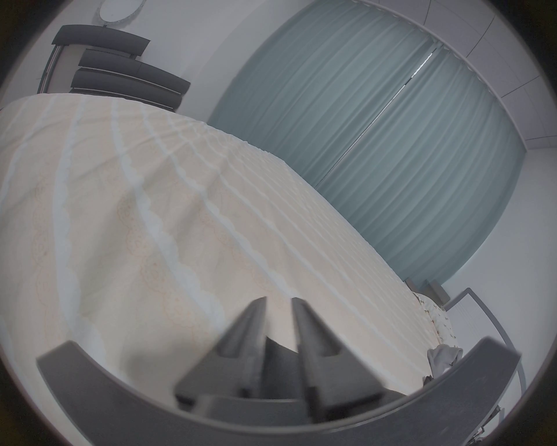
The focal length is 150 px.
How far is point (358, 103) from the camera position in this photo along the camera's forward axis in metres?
1.067

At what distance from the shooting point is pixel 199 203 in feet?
0.538

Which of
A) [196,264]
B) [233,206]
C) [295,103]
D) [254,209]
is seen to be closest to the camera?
[196,264]

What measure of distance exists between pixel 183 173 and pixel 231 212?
9.0cm

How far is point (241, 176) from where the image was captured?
31.2 cm

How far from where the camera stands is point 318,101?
3.942 ft

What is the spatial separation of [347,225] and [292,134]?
1.092m

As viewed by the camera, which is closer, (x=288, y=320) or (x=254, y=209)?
(x=288, y=320)

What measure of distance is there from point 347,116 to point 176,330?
1667 millimetres

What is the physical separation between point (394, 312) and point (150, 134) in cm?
70.3

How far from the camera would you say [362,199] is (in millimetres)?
1244

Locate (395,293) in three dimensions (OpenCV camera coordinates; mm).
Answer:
(470, 283, 471)

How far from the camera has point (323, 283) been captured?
0.211 meters

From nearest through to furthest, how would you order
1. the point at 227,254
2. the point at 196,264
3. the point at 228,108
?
1. the point at 196,264
2. the point at 227,254
3. the point at 228,108

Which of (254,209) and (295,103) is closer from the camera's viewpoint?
(254,209)

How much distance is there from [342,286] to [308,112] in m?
1.596

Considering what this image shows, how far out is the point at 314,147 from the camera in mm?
1327

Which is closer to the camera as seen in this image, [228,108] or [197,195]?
[197,195]

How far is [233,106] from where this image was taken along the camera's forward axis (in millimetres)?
1556

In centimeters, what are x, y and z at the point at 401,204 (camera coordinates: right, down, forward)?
(110.7, -16.3, 111.7)

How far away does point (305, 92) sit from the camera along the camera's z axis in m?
1.216

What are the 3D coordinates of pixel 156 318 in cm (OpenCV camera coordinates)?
(-7.2, 5.7, 6.4)

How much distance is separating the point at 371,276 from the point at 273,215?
0.373 metres
